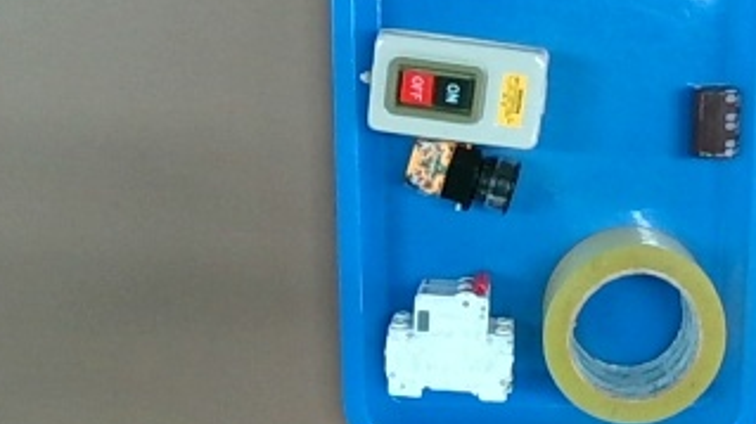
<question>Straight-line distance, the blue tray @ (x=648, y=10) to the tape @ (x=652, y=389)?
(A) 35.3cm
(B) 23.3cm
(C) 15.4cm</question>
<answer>B</answer>
